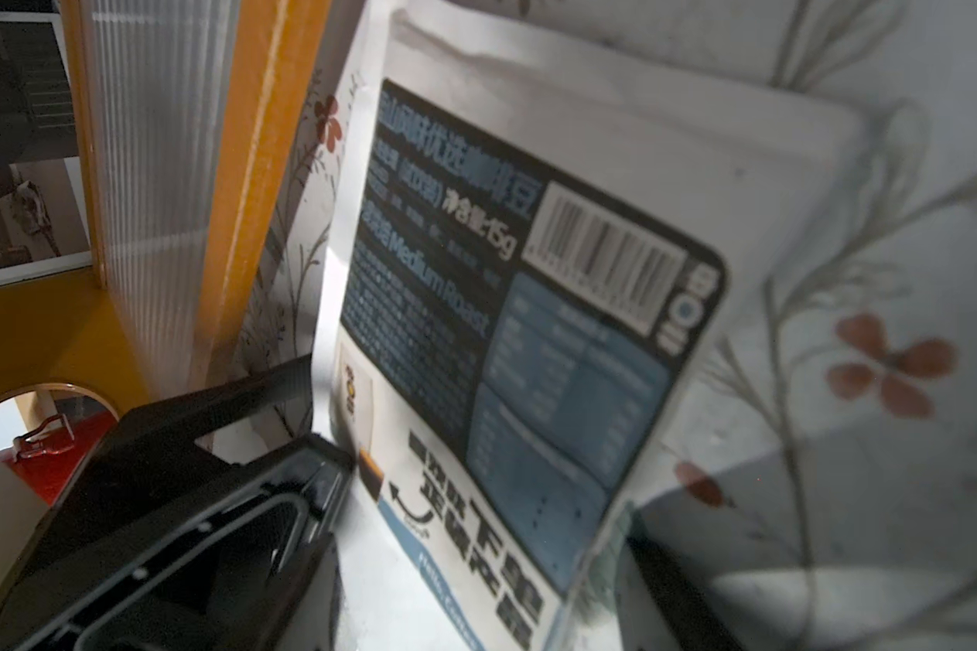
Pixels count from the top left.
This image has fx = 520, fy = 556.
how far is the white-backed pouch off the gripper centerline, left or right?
Close to 1.4cm to the right.

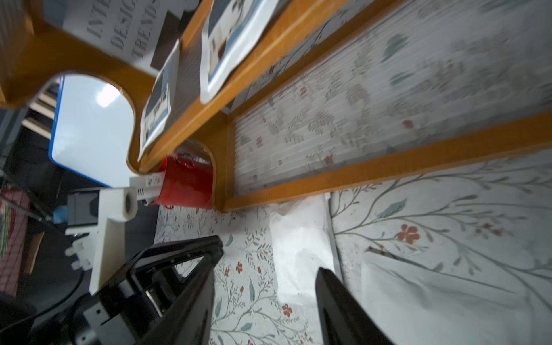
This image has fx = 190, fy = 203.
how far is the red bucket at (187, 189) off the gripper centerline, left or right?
Close to 15.2cm to the left.

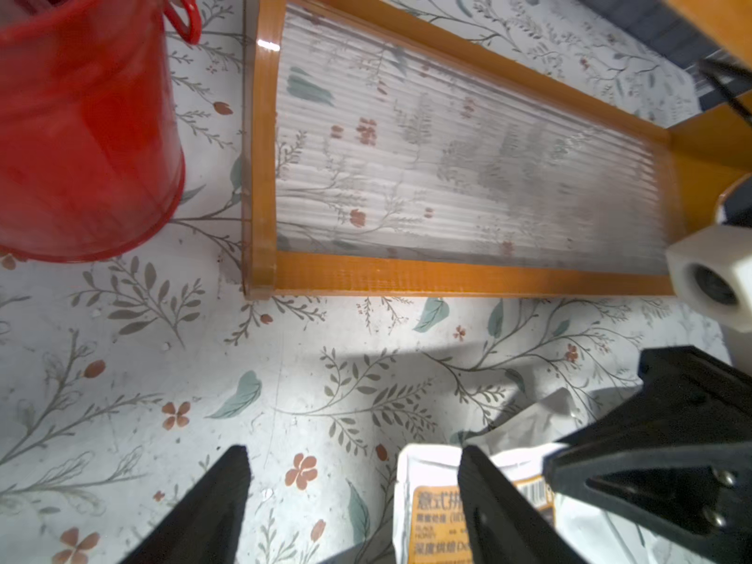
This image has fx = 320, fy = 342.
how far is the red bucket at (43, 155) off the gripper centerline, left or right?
Close to 7.6cm to the left.

